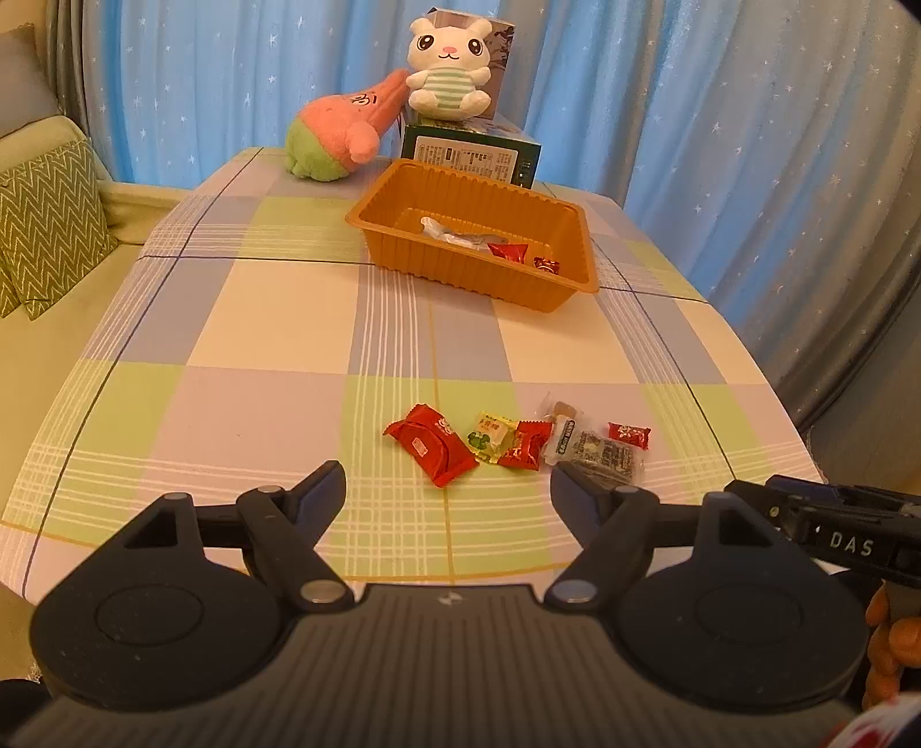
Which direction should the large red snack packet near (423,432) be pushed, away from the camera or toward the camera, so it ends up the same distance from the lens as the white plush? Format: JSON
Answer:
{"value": "away from the camera"}
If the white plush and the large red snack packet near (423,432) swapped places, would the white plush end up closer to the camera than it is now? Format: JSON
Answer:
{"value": "yes"}
